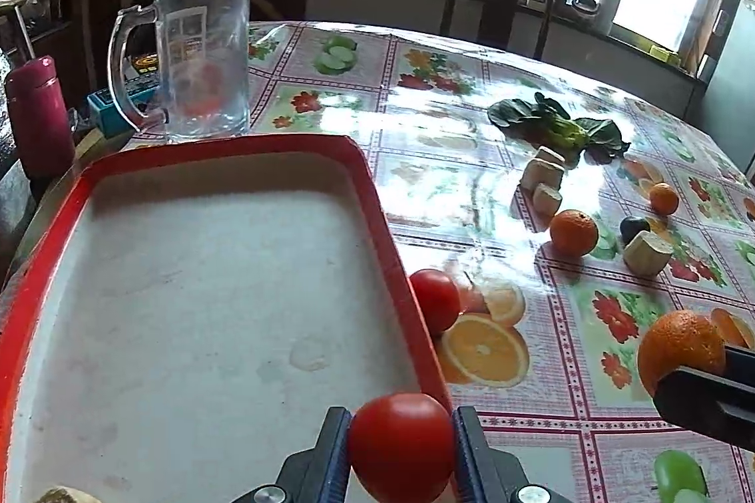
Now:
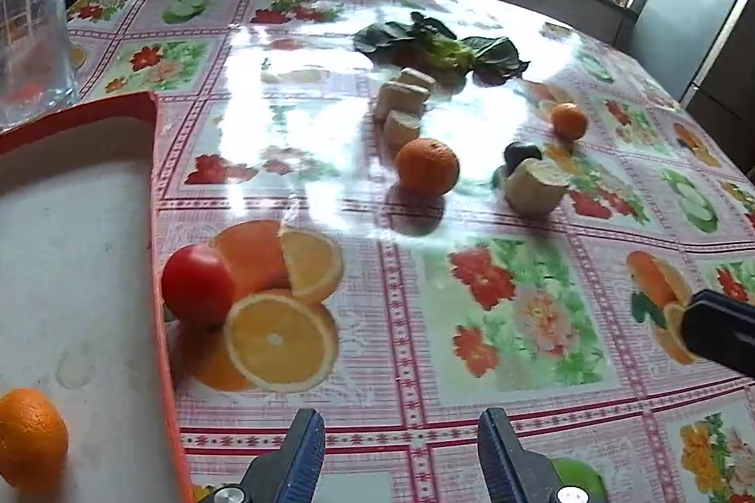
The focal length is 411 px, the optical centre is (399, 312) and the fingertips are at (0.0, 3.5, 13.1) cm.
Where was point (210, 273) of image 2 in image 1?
[449, 293]
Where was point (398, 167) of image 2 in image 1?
[551, 231]
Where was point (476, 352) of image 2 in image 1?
[617, 371]
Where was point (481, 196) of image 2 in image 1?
[606, 258]
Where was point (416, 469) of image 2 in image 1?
[585, 447]
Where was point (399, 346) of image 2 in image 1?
[568, 362]
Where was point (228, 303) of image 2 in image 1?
[453, 317]
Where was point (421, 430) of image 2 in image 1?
[587, 421]
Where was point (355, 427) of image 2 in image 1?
[545, 415]
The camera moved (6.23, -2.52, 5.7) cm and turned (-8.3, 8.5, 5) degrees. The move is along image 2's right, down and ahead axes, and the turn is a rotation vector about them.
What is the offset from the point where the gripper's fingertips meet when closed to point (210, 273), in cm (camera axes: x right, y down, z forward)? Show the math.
Same point in image 1: (449, 293)
Lens distortion: too large to triangulate
Estimated depth: about 14.1 cm
Right of the camera: about -7.0 cm
Down from the camera: about -1.5 cm
Offset = (right, down, depth) - fingertips = (-7.0, -1.5, 14.1) - (0.0, 3.5, 13.1) = (-7.0, -5.0, 1.0) cm
Between the fingers? no
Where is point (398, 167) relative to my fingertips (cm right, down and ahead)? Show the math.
Same point in image 1: (551, 231)
Lens distortion: too large to triangulate
Estimated depth: about 21.6 cm
Right of the camera: about -0.1 cm
Down from the camera: about -8.0 cm
Offset = (right, down, depth) - fingertips = (-0.1, -8.0, 21.6) - (0.0, 3.5, 13.1) = (-0.1, -11.5, 8.5) cm
Between the fingers? no
